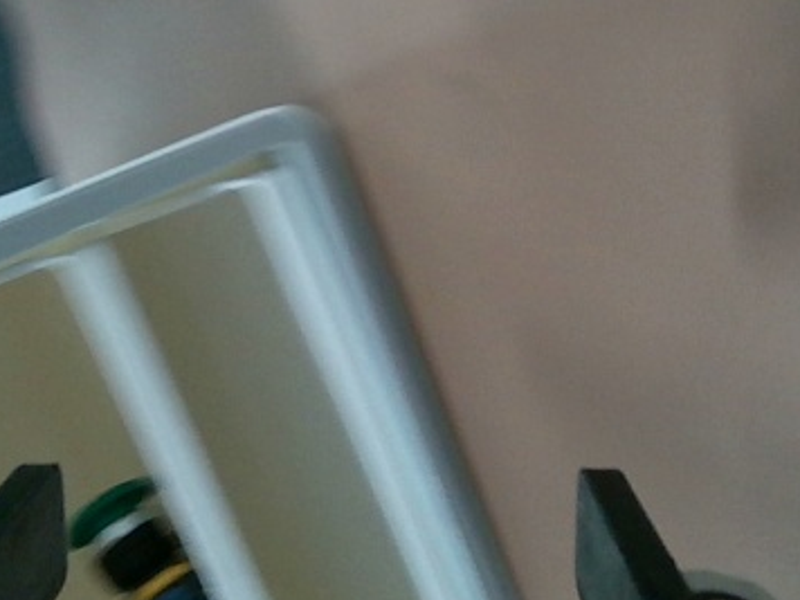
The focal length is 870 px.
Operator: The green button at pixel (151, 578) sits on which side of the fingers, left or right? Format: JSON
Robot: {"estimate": "left"}
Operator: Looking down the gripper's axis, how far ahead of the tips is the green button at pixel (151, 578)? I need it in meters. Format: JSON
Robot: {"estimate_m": 0.116}
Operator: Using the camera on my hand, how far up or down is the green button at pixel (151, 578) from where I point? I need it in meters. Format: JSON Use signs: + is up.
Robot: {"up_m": -0.078}
